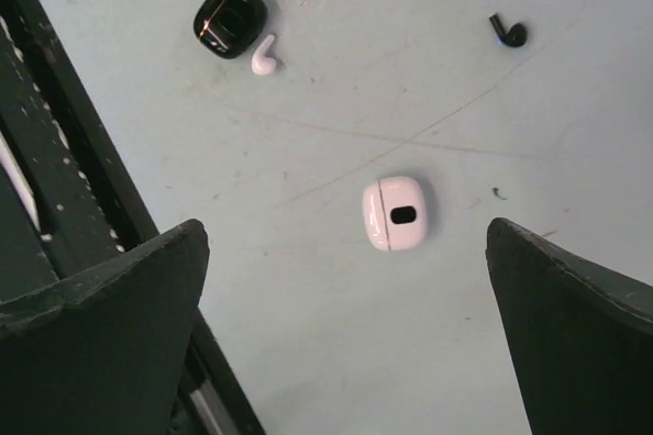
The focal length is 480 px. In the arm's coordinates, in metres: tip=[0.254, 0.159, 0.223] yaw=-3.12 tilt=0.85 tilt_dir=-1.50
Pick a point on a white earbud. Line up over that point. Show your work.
White earbud: at (263, 64)
Going straight down, the gripper lands at: (366, 184)
Offset right in the picture ≈ -0.075 m
Offset up in the picture ≈ 0.092 m
Picture right, in the arm's axes = (cos(yaw), sin(yaw)) = (cos(-3.12), sin(-3.12)) = (-1.000, -0.022)
Picture up, in the arm's axes = (-sin(yaw), cos(yaw)) = (0.022, -1.000)
Move = offset right * picture right + offset up * picture up = -0.075 * (-1.000, -0.022) + 0.092 * (0.022, -1.000) = (0.077, -0.090) m
Goal = tip + move = (0.254, 0.159) + (0.077, -0.090) = (0.331, 0.069) m
Length of the move = sqrt(0.077^2 + (-0.090)^2) = 0.118 m
Already lined up (within 0.02 m)? 0.118 >= 0.02, so no
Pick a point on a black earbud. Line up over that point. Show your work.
Black earbud: at (512, 38)
Going straight down, the gripper lands at: (366, 184)
Offset right in the picture ≈ 0.106 m
Offset up in the picture ≈ 0.105 m
Picture right, in the arm's axes = (cos(yaw), sin(yaw)) = (cos(-3.12), sin(-3.12)) = (-1.000, -0.022)
Picture up, in the arm's axes = (-sin(yaw), cos(yaw)) = (0.022, -1.000)
Move = offset right * picture right + offset up * picture up = 0.106 * (-1.000, -0.022) + 0.105 * (0.022, -1.000) = (-0.104, -0.107) m
Goal = tip + move = (0.254, 0.159) + (-0.104, -0.107) = (0.150, 0.052) m
Length of the move = sqrt((-0.104)^2 + (-0.107)^2) = 0.149 m
Already lined up (within 0.02 m)? 0.149 >= 0.02, so no
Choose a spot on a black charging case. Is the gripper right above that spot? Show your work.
Black charging case: at (231, 17)
Going straight down, the gripper lands at: (366, 184)
Offset right in the picture ≈ -0.095 m
Offset up in the picture ≈ 0.124 m
Picture right, in the arm's axes = (cos(yaw), sin(yaw)) = (cos(-3.12), sin(-3.12)) = (-1.000, -0.022)
Picture up, in the arm's axes = (-sin(yaw), cos(yaw)) = (0.022, -1.000)
Move = offset right * picture right + offset up * picture up = -0.095 * (-1.000, -0.022) + 0.124 * (0.022, -1.000) = (0.098, -0.122) m
Goal = tip + move = (0.254, 0.159) + (0.098, -0.122) = (0.352, 0.037) m
Length of the move = sqrt(0.098^2 + (-0.122)^2) = 0.156 m
Lined up (within 0.02 m)? 0.156 >= 0.02, so no
